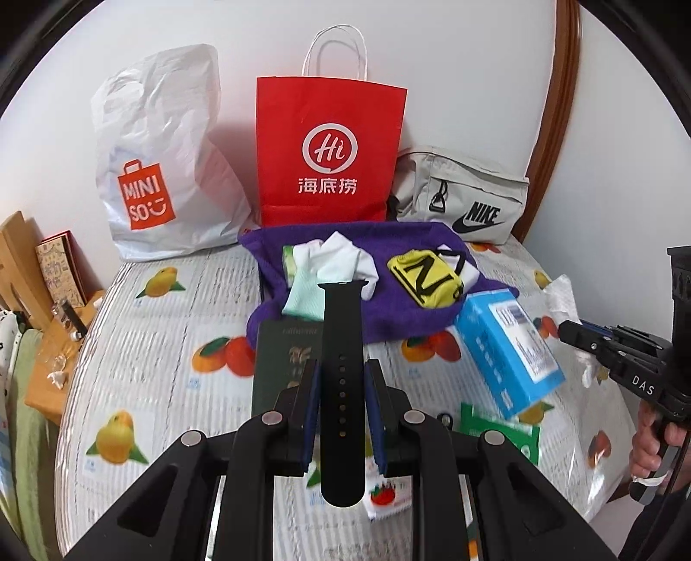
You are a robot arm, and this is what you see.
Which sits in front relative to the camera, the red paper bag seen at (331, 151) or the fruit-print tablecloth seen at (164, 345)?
fruit-print tablecloth
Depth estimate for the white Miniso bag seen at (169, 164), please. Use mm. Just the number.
250
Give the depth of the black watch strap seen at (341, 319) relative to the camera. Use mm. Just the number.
131
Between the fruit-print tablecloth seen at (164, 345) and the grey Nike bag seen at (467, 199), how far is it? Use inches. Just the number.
21.7
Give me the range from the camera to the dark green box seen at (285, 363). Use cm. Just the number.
21.2
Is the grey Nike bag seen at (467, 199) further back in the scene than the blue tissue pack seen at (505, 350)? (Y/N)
Y.
